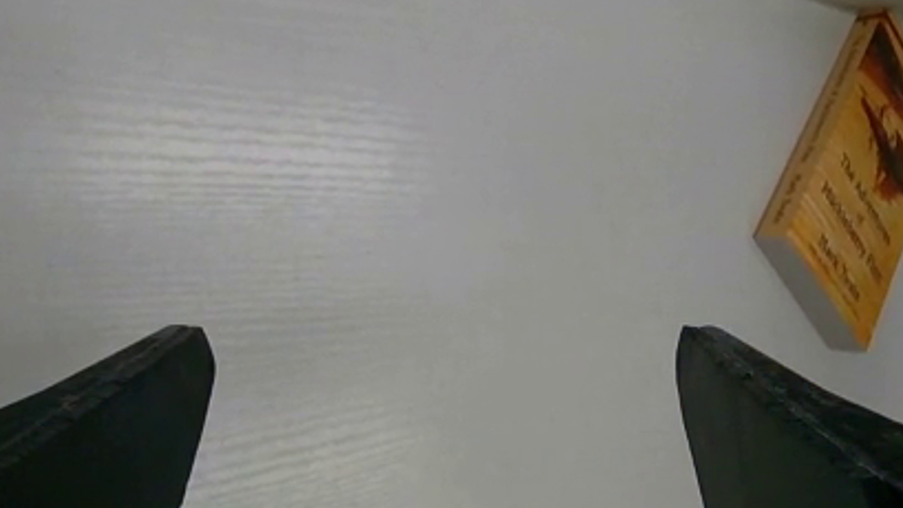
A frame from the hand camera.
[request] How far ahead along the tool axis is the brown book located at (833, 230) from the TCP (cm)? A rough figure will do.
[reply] Around 22 cm forward.
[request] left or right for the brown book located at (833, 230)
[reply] Hmm, right.
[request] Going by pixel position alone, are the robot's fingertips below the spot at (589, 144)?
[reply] Yes.
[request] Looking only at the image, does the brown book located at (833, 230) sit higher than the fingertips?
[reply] Yes.
